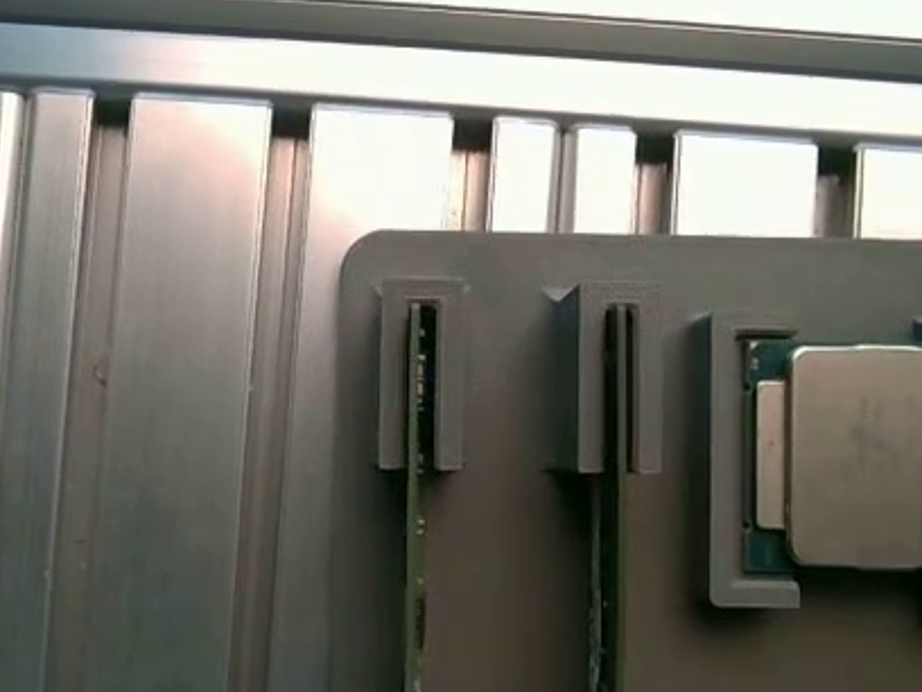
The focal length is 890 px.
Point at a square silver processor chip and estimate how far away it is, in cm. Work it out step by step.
Location: (884, 419)
Opposite edges: (885, 347), (885, 568)
Size in the image = 568 - 347 = 221 px
Actual size ≈ 4.2 cm
Distance from the camera = focal length × actual size / size in the image = 890 × 4.2 / 221 = 16.9 cm
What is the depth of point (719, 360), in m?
0.175
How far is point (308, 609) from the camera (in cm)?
19.1
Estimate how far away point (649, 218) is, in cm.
19.7
